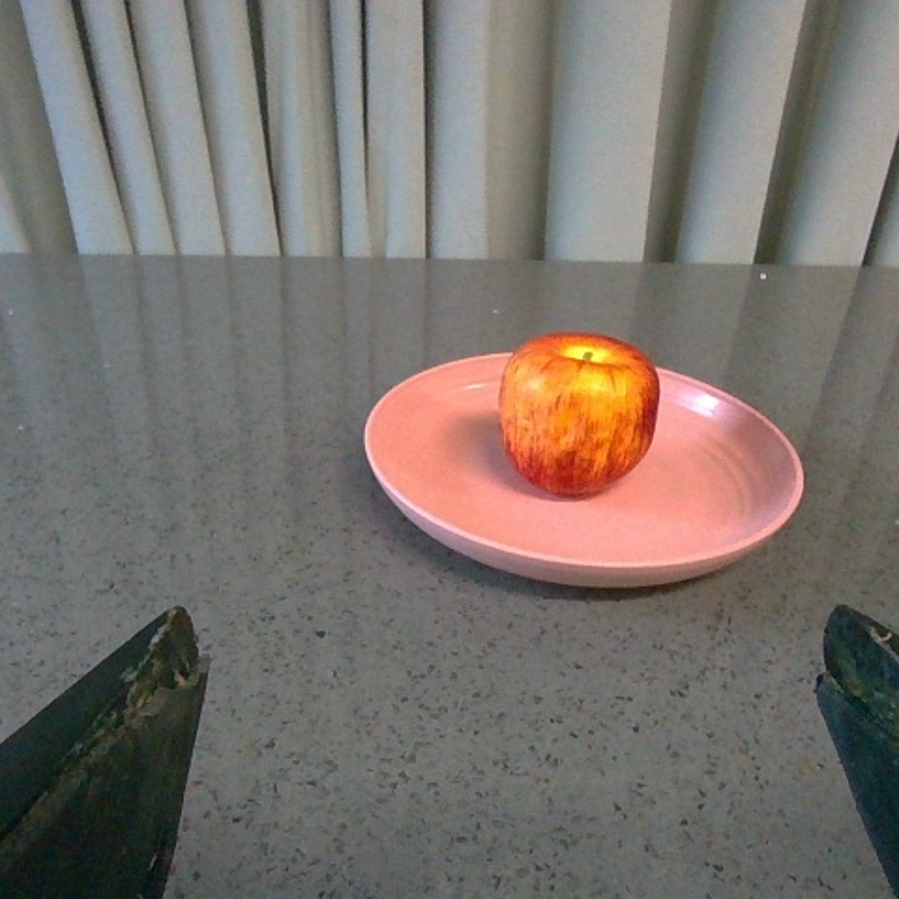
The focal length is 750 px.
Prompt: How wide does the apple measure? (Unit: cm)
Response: 6.6 cm

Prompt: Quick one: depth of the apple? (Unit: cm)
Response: 30.2 cm

